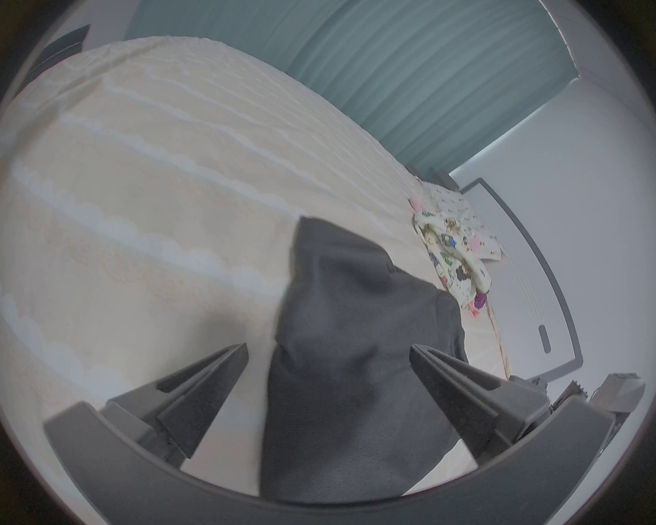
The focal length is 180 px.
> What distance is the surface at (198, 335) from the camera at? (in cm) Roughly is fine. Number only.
7
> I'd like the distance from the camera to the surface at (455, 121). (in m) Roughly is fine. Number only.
1.02
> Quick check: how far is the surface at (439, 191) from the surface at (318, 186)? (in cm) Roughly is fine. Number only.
124
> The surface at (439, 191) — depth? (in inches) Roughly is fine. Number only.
42
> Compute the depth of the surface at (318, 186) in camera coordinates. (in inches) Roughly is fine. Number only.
8
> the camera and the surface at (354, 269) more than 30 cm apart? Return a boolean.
False
